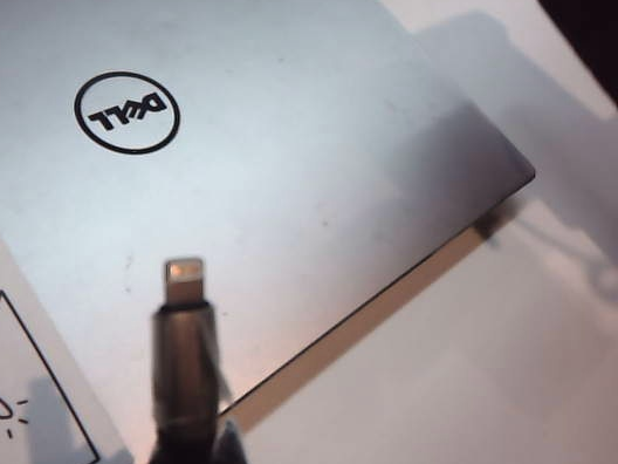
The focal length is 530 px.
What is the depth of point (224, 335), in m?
0.18
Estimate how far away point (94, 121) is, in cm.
20.4
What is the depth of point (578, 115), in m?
0.33
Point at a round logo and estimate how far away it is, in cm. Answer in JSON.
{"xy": [124, 110], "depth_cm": 21.0}
